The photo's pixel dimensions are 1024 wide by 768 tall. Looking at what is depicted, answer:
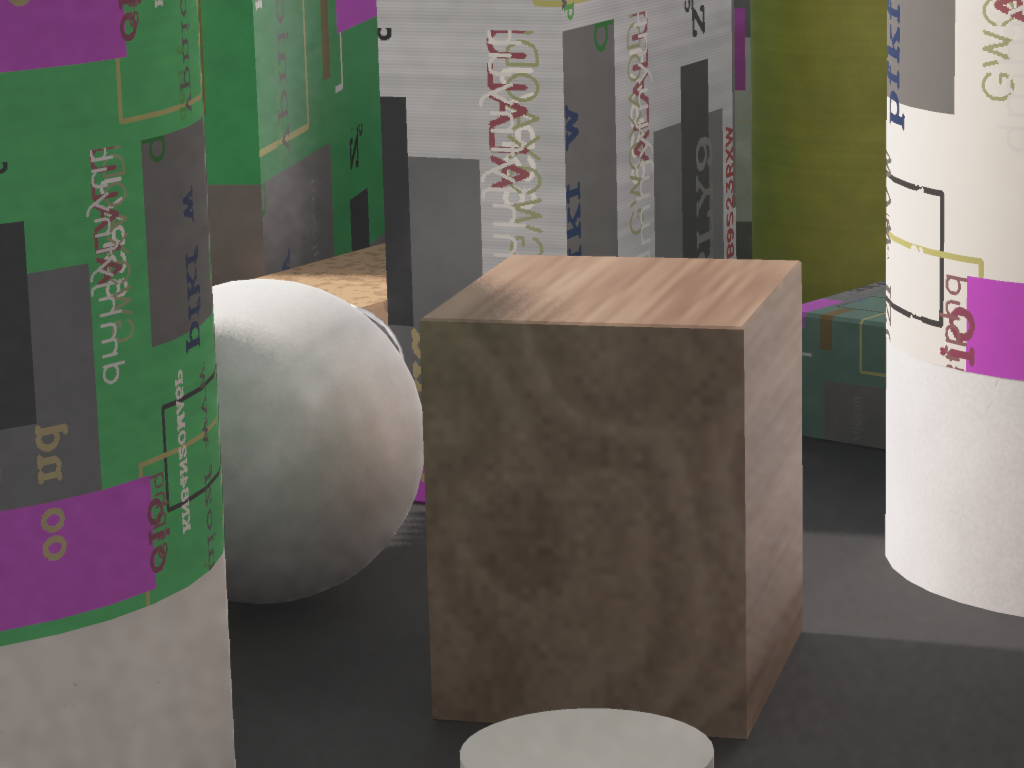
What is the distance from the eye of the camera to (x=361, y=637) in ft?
1.519

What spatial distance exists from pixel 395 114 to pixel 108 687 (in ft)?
0.674

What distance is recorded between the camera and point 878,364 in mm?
571

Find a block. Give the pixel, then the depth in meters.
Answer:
[614,488], 0.407 meters

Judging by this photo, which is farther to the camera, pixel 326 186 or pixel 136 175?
pixel 326 186

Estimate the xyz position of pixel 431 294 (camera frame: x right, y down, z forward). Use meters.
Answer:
(-0.015, -0.017, 0.532)

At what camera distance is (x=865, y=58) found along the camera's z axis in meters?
0.650

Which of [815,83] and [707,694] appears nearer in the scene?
[707,694]

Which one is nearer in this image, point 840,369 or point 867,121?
point 840,369

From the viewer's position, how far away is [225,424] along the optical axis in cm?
45.3

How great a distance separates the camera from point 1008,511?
18.21 inches

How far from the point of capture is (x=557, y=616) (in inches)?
16.27

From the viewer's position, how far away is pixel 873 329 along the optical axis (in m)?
0.570

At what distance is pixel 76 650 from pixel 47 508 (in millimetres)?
19

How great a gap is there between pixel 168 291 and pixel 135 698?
50 millimetres

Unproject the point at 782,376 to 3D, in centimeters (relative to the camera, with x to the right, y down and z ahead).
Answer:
(4.2, -0.1, 43.1)

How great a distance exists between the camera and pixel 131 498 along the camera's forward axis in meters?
0.343

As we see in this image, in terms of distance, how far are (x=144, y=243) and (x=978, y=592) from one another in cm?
18.6
